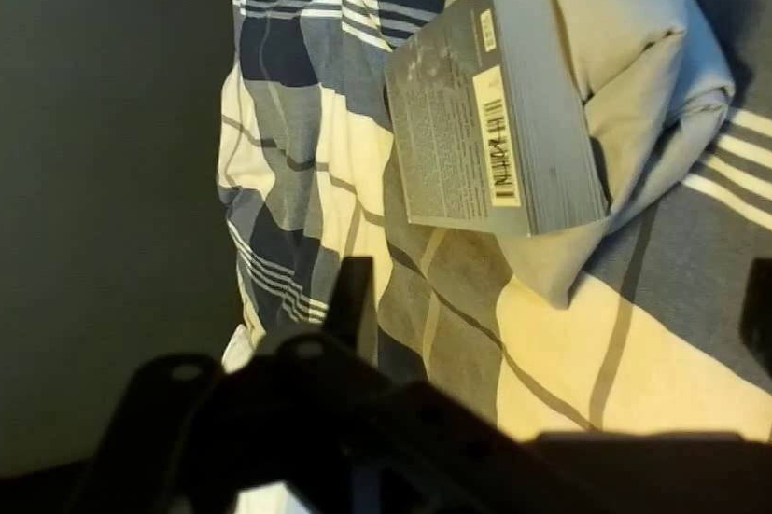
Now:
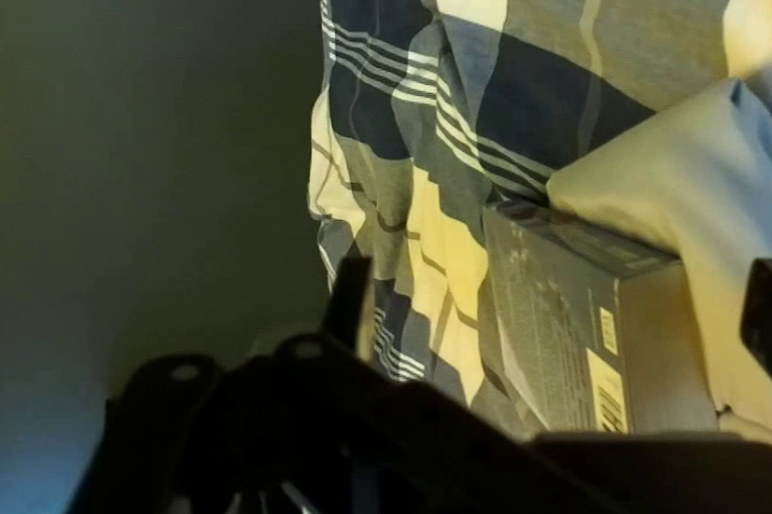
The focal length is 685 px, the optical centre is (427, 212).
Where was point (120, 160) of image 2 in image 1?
[14, 207]
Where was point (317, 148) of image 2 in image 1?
[227, 122]
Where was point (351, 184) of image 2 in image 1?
[261, 141]
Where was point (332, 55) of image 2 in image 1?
[243, 11]
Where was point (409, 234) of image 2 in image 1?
[318, 166]
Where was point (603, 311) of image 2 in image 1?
[483, 15]
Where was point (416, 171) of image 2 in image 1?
[324, 94]
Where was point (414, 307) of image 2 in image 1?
[324, 245]
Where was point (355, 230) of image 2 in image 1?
[264, 194]
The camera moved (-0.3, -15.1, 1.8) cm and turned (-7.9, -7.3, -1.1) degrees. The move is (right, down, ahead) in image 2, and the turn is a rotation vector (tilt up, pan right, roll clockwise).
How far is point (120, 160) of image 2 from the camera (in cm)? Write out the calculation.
In image 1: (14, 207)
Lens distortion: small
With the camera's turn undone = (14, 207) rotated by (7.9, 7.3, 1.1) degrees = (122, 108)
Shift in y = 108 - 160 = -52 px
Pixels from centre = 108 - 212 = -104 px
Depth = (focal length × move down - pixels from centre × move ahead) / shift = (685 × (-15.1) - (-104) × 1.8) / (-52) = (-10343.5 - (-187.2)) / (-52) = -10156.3 / (-52) = 195.3 cm
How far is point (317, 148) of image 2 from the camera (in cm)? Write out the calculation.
In image 1: (227, 122)
Lens distortion: small
With the camera's turn undone = (227, 122) rotated by (7.9, 7.3, 1.1) degrees = (317, 24)
Shift in y = 24 - 148 = -124 px
Pixels from centre = 24 - 212 = -188 px
Depth = (focal length × move down - pixels from centre × move ahead) / shift = (685 × (-15.1) - (-188) × 1.8) / (-124) = (-10343.5 - (-338.4)) / (-124) = -10005.1 / (-124) = 80.7 cm
